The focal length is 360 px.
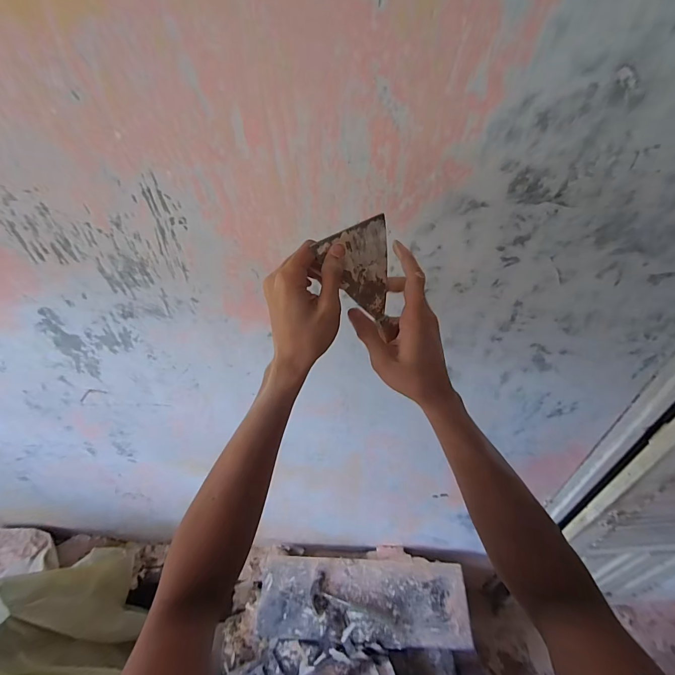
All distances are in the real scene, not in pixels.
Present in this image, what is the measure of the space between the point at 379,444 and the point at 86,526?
1.335 m

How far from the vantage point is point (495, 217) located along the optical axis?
1.727 feet

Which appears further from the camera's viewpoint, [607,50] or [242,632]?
[242,632]

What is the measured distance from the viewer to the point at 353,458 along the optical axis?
102.0 cm

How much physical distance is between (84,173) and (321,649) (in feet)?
4.806

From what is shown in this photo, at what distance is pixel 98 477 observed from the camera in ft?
3.870

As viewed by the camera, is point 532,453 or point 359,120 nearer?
point 359,120

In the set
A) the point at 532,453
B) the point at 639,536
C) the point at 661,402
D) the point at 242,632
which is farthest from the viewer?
the point at 242,632

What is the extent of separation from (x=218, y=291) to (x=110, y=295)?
212mm

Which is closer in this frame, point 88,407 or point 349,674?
point 88,407

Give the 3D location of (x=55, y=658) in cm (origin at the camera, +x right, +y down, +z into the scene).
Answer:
(-86.0, 97.7, 110.0)

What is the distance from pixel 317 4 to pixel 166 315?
531mm

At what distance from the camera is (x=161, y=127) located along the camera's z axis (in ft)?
1.530

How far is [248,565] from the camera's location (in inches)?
58.44

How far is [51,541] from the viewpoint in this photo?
58.60 inches

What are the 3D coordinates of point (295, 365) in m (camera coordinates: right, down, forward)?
(-0.038, 0.026, 0.330)

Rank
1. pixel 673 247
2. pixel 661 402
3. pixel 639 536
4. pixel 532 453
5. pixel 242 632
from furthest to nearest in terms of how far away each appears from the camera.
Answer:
pixel 242 632 > pixel 639 536 > pixel 532 453 > pixel 661 402 > pixel 673 247

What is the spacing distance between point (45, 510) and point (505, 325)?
1700mm

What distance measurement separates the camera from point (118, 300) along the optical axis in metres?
0.675

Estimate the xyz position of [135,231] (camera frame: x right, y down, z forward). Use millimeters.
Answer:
(-321, -169, 575)

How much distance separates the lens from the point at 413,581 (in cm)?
128.7

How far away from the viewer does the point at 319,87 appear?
1.422ft

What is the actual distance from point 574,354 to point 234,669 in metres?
1.436
